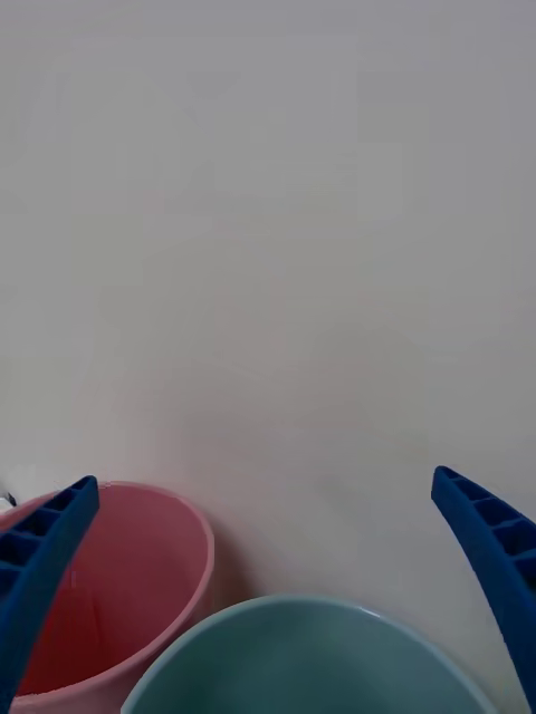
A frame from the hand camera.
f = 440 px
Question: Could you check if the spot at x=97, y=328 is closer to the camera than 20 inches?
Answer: yes

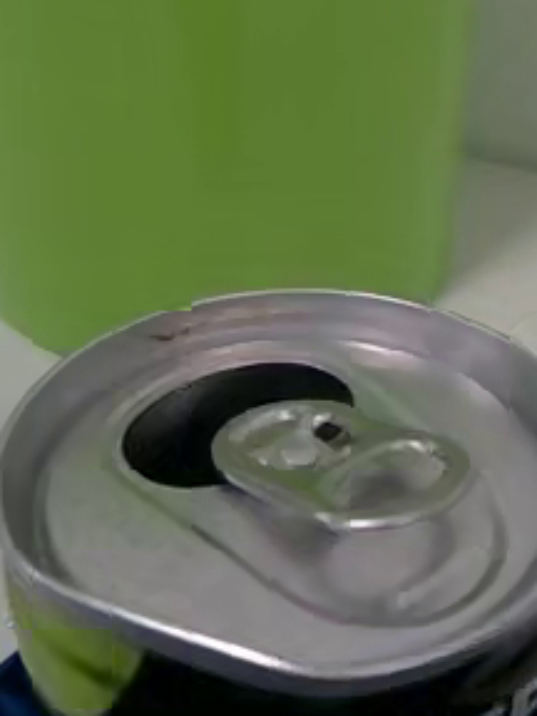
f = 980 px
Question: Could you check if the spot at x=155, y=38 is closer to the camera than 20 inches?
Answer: yes

